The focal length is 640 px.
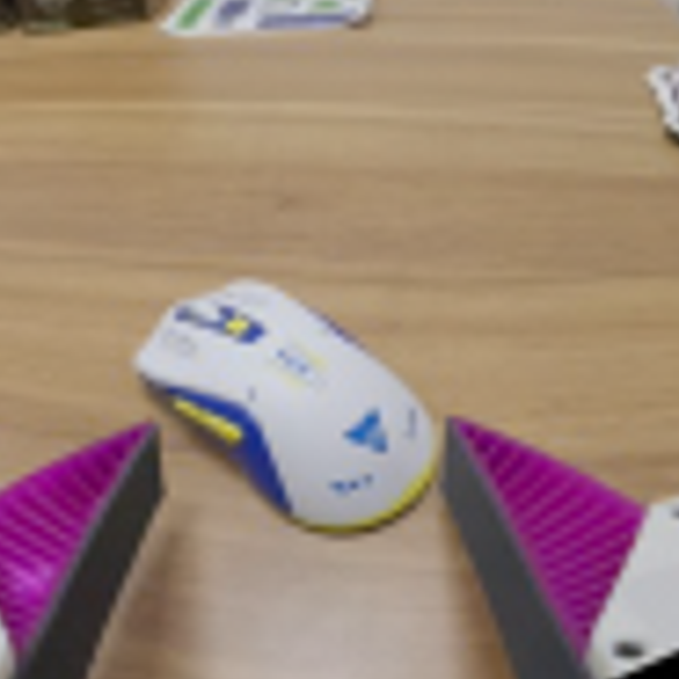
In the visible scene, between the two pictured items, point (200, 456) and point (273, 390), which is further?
point (200, 456)

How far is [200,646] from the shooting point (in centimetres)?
18.5

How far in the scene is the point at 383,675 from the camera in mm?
177

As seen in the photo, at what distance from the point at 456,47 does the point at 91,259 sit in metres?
0.339

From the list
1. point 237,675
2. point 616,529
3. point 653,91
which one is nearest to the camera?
point 616,529

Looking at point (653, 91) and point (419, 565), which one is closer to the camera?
point (419, 565)

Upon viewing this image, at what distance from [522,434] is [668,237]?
0.150 meters

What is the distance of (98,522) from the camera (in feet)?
0.380

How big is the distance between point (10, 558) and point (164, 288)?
0.213 metres

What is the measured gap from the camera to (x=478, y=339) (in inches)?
10.56

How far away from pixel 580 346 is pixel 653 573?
18.2 cm

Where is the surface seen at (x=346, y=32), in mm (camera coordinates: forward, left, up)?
(510, -9, 264)

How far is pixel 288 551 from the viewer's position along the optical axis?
209 millimetres

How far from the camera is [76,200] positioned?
0.353 meters

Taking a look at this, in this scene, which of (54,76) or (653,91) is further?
(54,76)

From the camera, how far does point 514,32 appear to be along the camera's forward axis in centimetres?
49.2

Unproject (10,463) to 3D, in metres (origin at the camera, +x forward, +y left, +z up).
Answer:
(0.230, 0.128, -0.057)

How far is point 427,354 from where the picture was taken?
10.42 inches

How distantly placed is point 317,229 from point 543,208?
122 millimetres

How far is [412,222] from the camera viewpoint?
0.324 meters

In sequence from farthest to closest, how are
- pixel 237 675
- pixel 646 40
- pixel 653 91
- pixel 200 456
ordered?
pixel 646 40 > pixel 653 91 > pixel 200 456 > pixel 237 675

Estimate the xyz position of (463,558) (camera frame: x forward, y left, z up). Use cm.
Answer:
(20.3, -4.2, -7.5)

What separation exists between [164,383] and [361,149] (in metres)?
0.209
